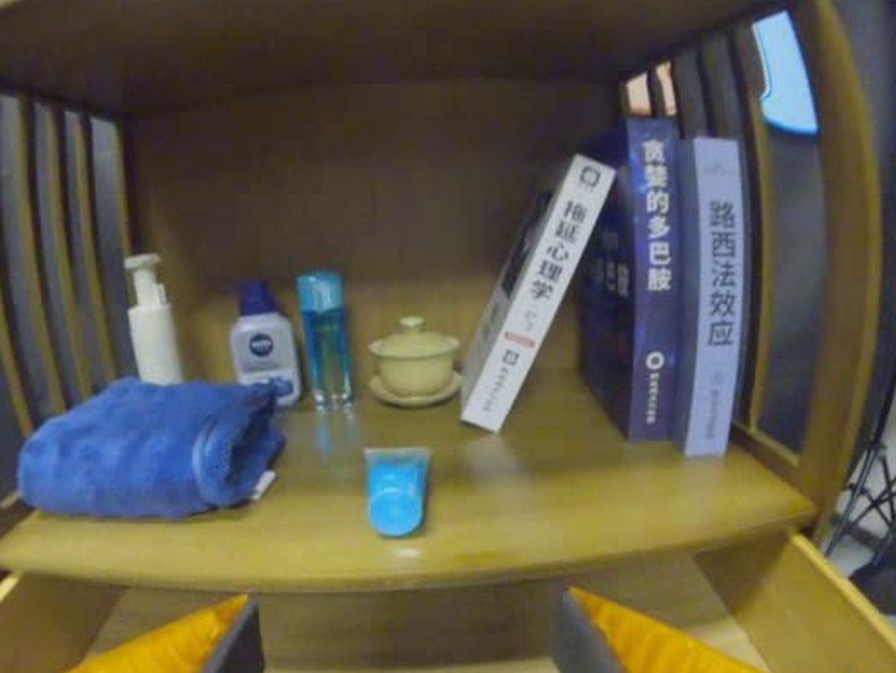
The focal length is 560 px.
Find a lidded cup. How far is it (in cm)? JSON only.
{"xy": [417, 363], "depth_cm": 49.0}
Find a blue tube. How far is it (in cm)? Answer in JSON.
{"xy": [399, 490], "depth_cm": 30.2}
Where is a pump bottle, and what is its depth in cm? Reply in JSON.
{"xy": [151, 323], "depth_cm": 47.5}
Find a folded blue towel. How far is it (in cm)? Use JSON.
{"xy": [151, 447], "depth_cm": 31.9}
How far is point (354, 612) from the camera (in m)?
0.39
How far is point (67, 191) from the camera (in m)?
0.39
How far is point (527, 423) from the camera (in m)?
0.46
